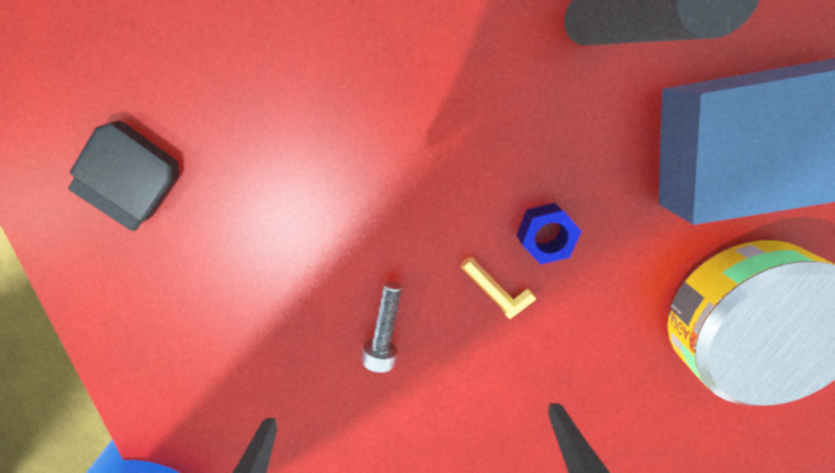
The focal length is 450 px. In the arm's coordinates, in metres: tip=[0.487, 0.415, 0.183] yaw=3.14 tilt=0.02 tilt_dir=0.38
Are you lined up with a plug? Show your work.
Plug: pixel (123, 174)
Spot straight below the gripper: (410, 239)
Gap right in the image ≈ -0.132 m
Gap up in the image ≈ 0.042 m
Image right, in the arm's axes = (cos(yaw), sin(yaw)) = (cos(3.14), sin(3.14)) = (-1.000, 0.002)
Image up, in the arm's axes = (-sin(yaw), cos(yaw)) = (-0.002, -1.000)
Move = gap right · image right + gap up · image up = -0.132 · (-1.000, 0.002) + 0.042 · (-0.002, -1.000) = (0.132, -0.042) m
Goal = tip + move = (0.487, 0.415) + (0.132, -0.042) = (0.619, 0.373) m
Length of the move = √(0.132² + (-0.042)²) = 0.139 m
Lined up (within 0.02 m)? 0.139 ≥ 0.02, so no
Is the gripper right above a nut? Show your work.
Nut: pixel (556, 244)
Spot straight below the gripper: (410, 239)
Gap right in the image ≈ 0.074 m
Gap up in the image ≈ -0.003 m
Image right, in the arm's axes = (cos(yaw), sin(yaw)) = (cos(3.14), sin(3.14)) = (-1.000, 0.002)
Image up, in the arm's axes = (-sin(yaw), cos(yaw)) = (-0.002, -1.000)
Move = gap right · image right + gap up · image up = 0.074 · (-1.000, 0.002) + (-0.003) · (-0.002, -1.000) = (-0.074, 0.003) m
Goal = tip + move = (0.487, 0.415) + (-0.074, 0.003) = (0.413, 0.418) m
Length of the move = √((-0.074)² + 0.003²) = 0.074 m
Lined up (within 0.02 m)? 0.074 ≥ 0.02, so no
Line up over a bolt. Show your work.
Bolt: pixel (381, 346)
Spot straight below the gripper: (410, 239)
Gap right in the image ≈ -0.018 m
Gap up in the image ≈ -0.056 m
Image right, in the arm's axes = (cos(yaw), sin(yaw)) = (cos(3.14), sin(3.14)) = (-1.000, 0.002)
Image up, in the arm's axes = (-sin(yaw), cos(yaw)) = (-0.002, -1.000)
Move = gap right · image right + gap up · image up = -0.018 · (-1.000, 0.002) + (-0.056) · (-0.002, -1.000) = (0.018, 0.056) m
Goal = tip + move = (0.487, 0.415) + (0.018, 0.056) = (0.505, 0.471) m
Length of the move = √(0.018² + 0.056²) = 0.059 m
Already lined up (within 0.02 m)? 0.059 ≥ 0.02, so no
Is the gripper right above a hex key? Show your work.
Hex key: pixel (496, 290)
Spot straight below the gripper: (410, 239)
Gap right in the image ≈ 0.044 m
Gap up in the image ≈ -0.028 m
Image right, in the arm's axes = (cos(yaw), sin(yaw)) = (cos(3.14), sin(3.14)) = (-1.000, 0.002)
Image up, in the arm's axes = (-sin(yaw), cos(yaw)) = (-0.002, -1.000)
Move = gap right · image right + gap up · image up = 0.044 · (-1.000, 0.002) + (-0.028) · (-0.002, -1.000) = (-0.044, 0.028) m
Goal = tip + move = (0.487, 0.415) + (-0.044, 0.028) = (0.443, 0.443) m
Length of the move = √((-0.044)² + 0.028²) = 0.052 m
Lined up (within 0.02 m)? 0.052 ≥ 0.02, so no
